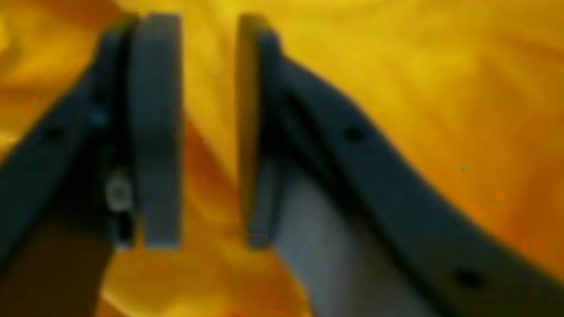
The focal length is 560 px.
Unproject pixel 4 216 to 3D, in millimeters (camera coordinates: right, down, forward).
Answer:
(-34, 7, 66)

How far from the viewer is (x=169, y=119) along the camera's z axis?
0.291 ft

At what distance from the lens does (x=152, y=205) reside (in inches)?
3.81

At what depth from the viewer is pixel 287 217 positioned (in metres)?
0.097

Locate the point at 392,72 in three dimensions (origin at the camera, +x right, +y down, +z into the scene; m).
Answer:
(0.032, -0.026, 0.170)

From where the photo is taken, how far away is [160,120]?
0.088 metres

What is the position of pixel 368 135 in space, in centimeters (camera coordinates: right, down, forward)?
(1.3, -0.4, 8.6)

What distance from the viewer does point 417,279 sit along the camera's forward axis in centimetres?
6.3

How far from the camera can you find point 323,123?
0.087m

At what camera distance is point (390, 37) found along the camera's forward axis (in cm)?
16.9

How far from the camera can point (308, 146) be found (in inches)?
3.38

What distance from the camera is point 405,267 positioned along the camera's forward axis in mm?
65
